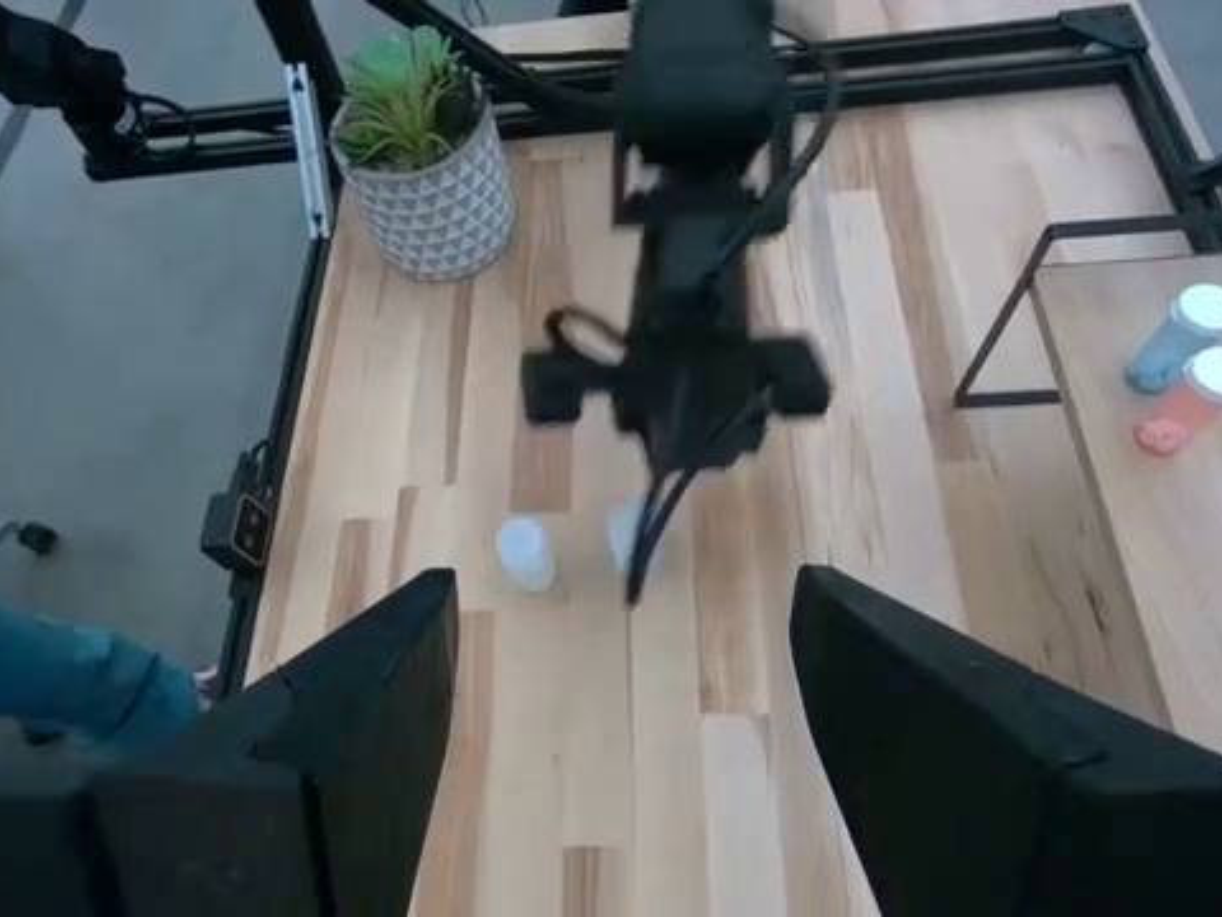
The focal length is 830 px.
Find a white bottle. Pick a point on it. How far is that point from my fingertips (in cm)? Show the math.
Where the fingertips would meet: at (635, 605), depth ≈ 10.9 cm
White bottle: at (523, 536), depth ≈ 55.5 cm
Ahead = object depth - fingertip depth = 55.5 - 10.9 = 44.6 cm
Right of the fingertips ≈ -3.2 cm
Down from the fingertips ≈ 2.9 cm
Straight-line distance = sqrt(ahead^2 + right^2 + down^2) = sqrt(44.6^2 + (-3.2)^2 + 2.9^2) = 44.8 cm
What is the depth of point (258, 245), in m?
1.97
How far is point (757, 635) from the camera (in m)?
0.55
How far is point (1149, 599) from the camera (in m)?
0.39
